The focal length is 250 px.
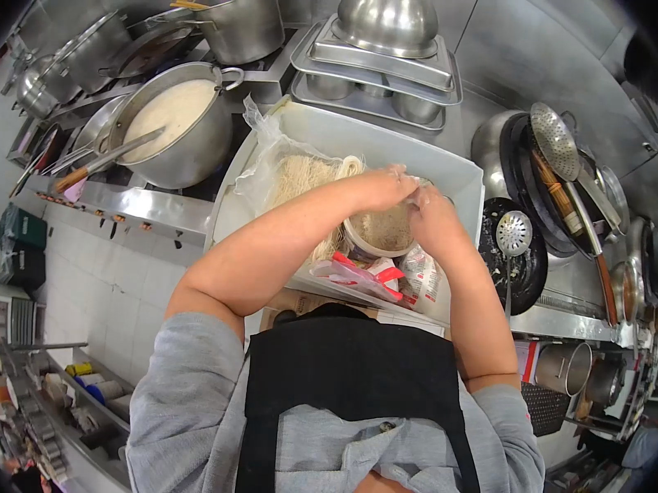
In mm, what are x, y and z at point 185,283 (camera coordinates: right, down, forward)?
(-160, 41, 248)

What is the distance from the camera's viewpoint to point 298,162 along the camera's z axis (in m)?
0.53

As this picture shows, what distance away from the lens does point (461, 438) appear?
0.491 feet

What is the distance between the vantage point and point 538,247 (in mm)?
506

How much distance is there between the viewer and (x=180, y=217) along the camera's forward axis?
723mm

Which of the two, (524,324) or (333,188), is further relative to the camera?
(524,324)

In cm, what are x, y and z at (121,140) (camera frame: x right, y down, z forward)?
(-52.8, -27.9, 44.4)

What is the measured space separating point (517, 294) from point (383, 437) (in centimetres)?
58.4

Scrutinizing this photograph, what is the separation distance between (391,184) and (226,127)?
0.47 meters

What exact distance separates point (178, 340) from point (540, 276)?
2.354ft

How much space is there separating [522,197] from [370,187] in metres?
0.54

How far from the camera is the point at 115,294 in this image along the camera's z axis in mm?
1250

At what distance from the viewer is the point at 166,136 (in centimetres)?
45.7

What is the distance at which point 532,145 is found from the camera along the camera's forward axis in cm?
49.5

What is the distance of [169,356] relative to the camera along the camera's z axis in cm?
16.7

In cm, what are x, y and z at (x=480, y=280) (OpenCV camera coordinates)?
(18.4, 3.9, 26.6)

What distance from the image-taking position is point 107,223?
3.642ft

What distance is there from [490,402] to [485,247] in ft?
1.43

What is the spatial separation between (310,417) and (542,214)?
721 millimetres
